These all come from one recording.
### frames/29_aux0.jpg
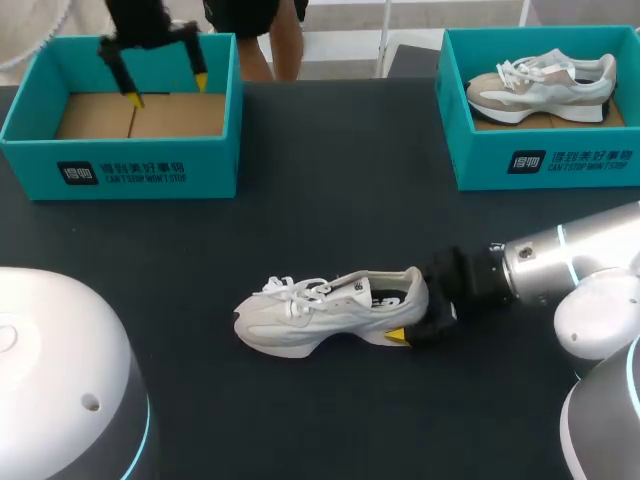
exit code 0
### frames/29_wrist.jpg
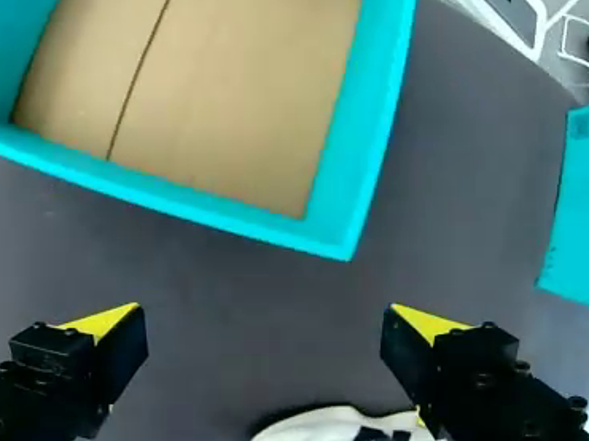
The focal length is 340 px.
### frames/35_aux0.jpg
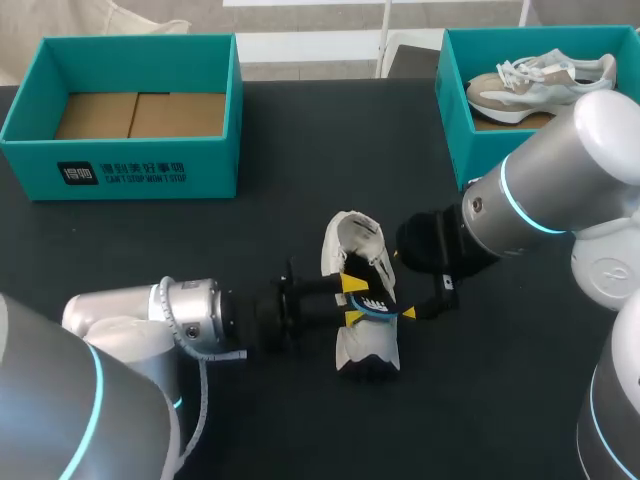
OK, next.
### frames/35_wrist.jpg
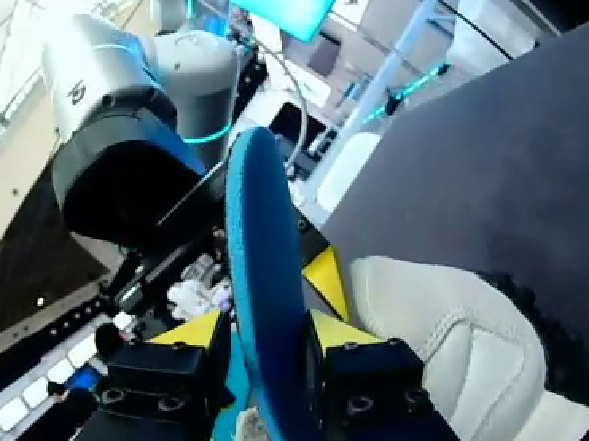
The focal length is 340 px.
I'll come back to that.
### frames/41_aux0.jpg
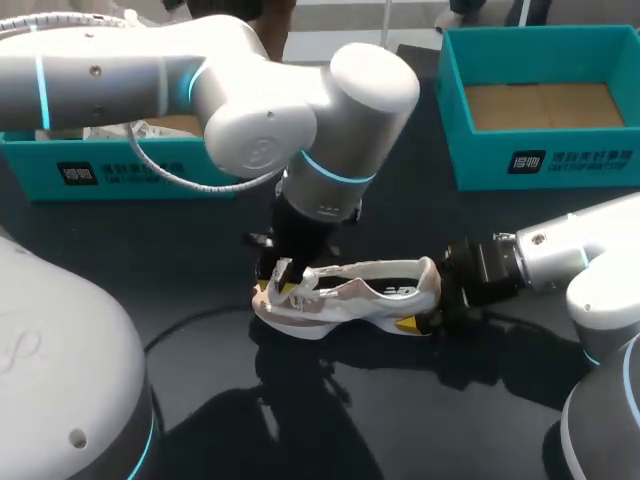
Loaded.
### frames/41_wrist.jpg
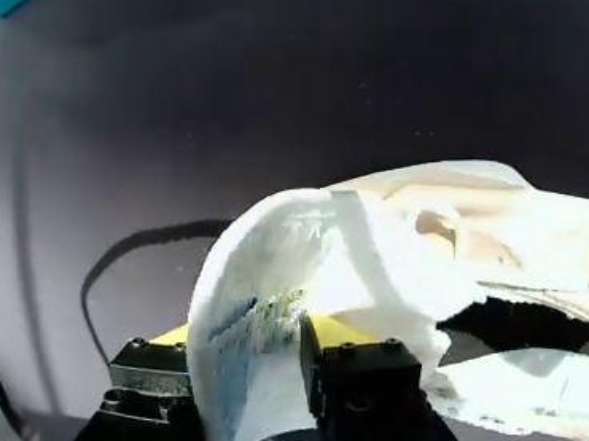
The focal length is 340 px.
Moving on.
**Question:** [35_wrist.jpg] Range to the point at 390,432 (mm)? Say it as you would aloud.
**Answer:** Sixty-two millimetres

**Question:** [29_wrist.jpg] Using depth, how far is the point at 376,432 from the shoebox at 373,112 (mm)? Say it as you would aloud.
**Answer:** Three hundred eighty-four millimetres

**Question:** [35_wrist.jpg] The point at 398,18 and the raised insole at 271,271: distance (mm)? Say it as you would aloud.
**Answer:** Four thousand one hundred forty-eight millimetres

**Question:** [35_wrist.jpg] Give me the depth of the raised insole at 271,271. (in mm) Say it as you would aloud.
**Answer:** One hundred two millimetres

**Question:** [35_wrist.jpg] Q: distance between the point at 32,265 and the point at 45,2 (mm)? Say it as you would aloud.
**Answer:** Five thousand eighty-one millimetres

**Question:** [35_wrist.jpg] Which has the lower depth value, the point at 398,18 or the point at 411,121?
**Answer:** The point at 411,121

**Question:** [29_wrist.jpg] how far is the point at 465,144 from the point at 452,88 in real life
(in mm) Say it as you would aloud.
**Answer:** Seventy-two millimetres

